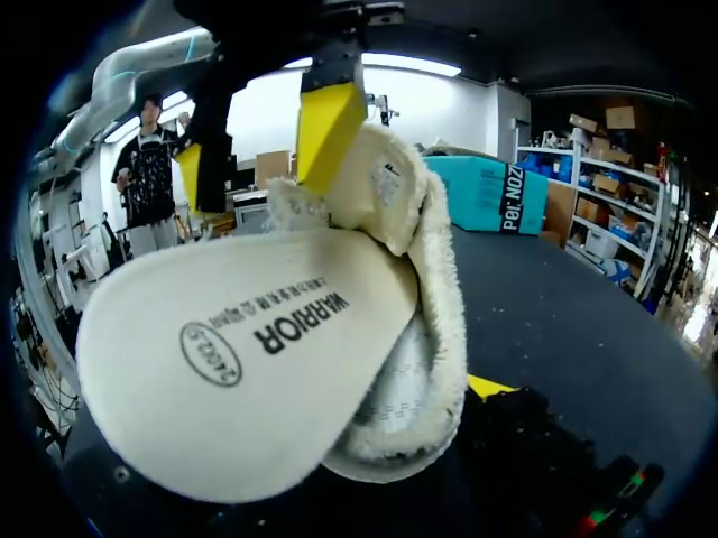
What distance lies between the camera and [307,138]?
0.064m

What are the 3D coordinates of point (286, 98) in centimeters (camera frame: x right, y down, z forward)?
(-116.0, -250.4, 221.1)

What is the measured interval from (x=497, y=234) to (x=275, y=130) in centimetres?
318.0

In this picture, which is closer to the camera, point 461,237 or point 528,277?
point 528,277

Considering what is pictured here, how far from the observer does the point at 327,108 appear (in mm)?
61

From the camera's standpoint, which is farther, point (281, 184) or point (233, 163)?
point (233, 163)

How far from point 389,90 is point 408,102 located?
32.5cm

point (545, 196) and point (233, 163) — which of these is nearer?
point (545, 196)

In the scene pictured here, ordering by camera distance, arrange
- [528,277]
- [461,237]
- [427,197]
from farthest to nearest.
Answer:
[461,237] > [528,277] > [427,197]

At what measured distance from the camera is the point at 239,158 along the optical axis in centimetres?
244.3

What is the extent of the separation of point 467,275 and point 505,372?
143mm

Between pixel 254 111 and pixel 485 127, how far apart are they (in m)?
3.438

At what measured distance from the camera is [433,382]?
7.3cm

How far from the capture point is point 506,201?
397 mm

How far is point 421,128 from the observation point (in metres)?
2.736

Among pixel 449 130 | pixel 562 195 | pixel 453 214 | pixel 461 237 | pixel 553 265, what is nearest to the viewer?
pixel 553 265

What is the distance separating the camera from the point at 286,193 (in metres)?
0.112

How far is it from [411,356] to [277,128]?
3.378 metres

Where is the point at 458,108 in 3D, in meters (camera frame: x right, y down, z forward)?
(1.272, -2.705, 2.636)

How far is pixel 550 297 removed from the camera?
8.27 inches

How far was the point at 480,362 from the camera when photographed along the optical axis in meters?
0.137

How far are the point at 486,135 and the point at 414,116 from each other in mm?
1266

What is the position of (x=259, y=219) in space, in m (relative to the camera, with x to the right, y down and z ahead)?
(-0.283, -0.167, 0.517)
